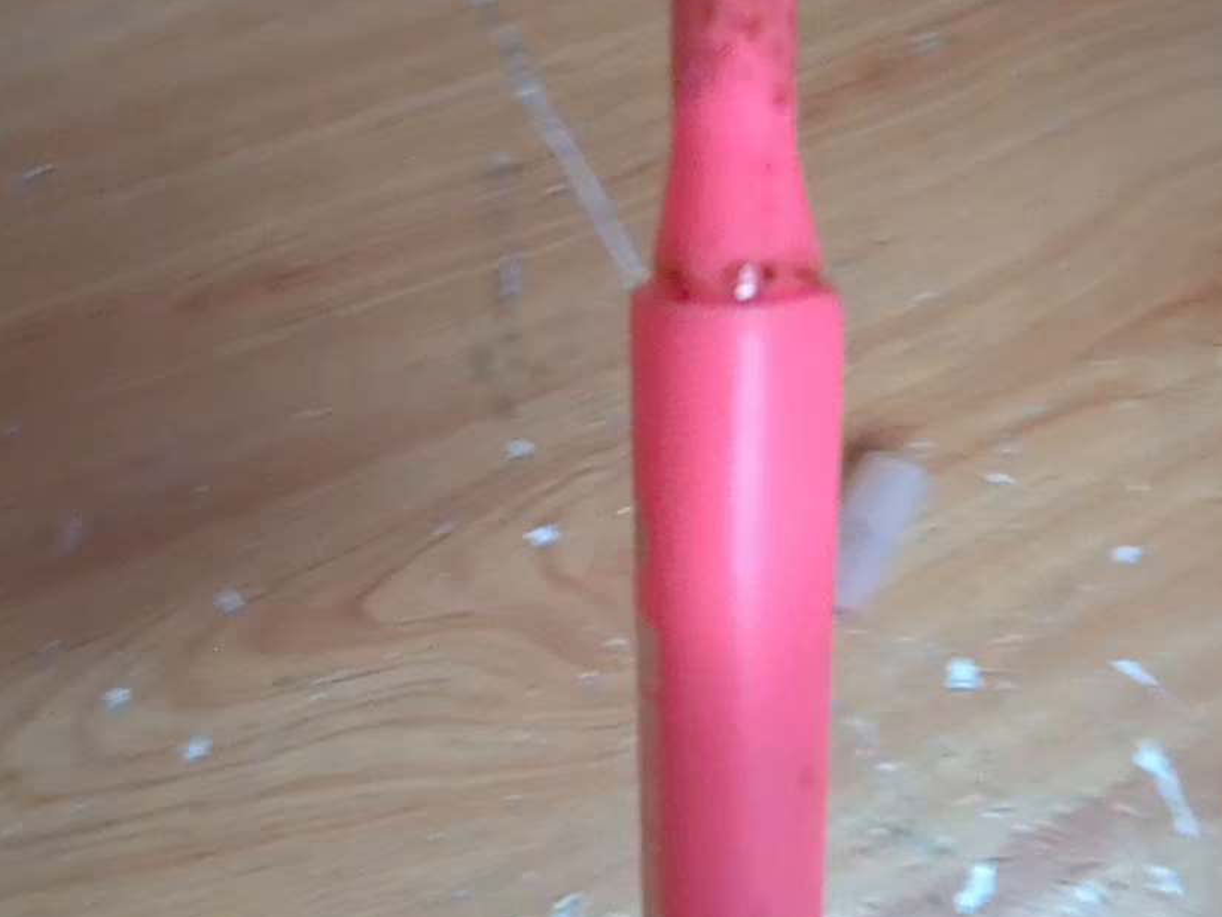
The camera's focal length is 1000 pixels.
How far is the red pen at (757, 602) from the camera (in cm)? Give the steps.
Real span ≈ 1.3 cm
Opposite edges: (639, 602), (831, 602)
Apparent span = 831 - 639 = 192 px
Depth = focal length × real span / apparent span = 1000 × 1.3 / 192 = 6.8 cm
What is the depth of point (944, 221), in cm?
24.3
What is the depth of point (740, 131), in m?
0.063
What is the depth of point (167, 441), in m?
0.207
